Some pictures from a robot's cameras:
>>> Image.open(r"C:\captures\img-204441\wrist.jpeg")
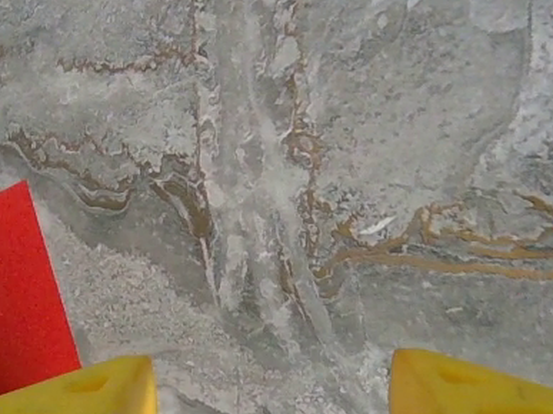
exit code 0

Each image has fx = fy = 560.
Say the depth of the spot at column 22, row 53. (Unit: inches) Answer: about 8.8 inches
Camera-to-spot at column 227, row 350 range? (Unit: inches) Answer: about 7.3 inches
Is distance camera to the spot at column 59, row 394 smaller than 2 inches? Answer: no
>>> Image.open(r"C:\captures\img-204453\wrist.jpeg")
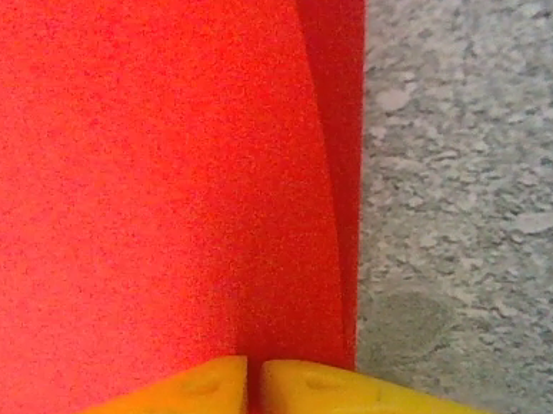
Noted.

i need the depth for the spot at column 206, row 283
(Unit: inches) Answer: about 3.4 inches
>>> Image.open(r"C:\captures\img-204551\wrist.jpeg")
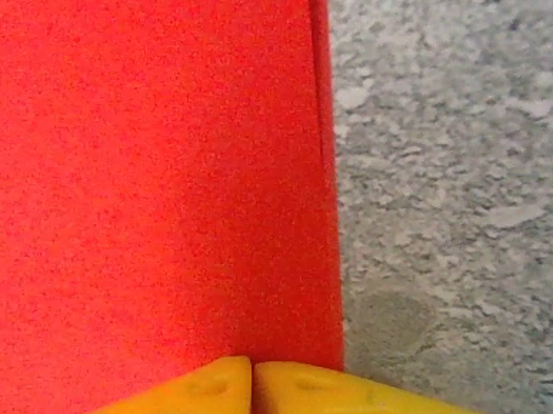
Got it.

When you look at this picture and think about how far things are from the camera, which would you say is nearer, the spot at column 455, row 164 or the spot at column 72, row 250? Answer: the spot at column 455, row 164
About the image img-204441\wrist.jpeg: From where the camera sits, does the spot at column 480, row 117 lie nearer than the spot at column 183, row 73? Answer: yes
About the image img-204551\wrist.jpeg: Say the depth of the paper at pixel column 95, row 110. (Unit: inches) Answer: about 3.1 inches
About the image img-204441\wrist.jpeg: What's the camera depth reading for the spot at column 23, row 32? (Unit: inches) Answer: about 8.6 inches
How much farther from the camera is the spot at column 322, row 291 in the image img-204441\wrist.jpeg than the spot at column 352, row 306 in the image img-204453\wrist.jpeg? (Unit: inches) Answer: 2.9 inches
